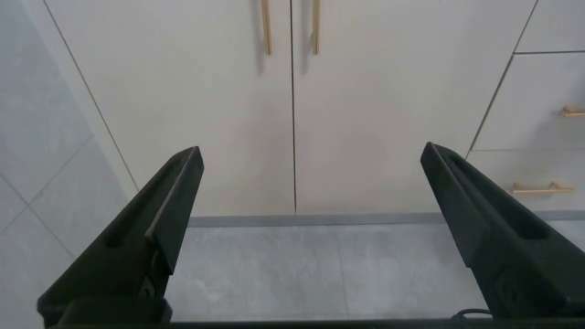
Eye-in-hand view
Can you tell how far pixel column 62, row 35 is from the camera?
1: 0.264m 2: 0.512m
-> 2: 0.512m
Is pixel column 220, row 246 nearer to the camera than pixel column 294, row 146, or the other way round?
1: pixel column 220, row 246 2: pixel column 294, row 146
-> 2: pixel column 294, row 146
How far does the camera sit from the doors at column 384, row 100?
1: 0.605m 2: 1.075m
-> 1: 0.605m
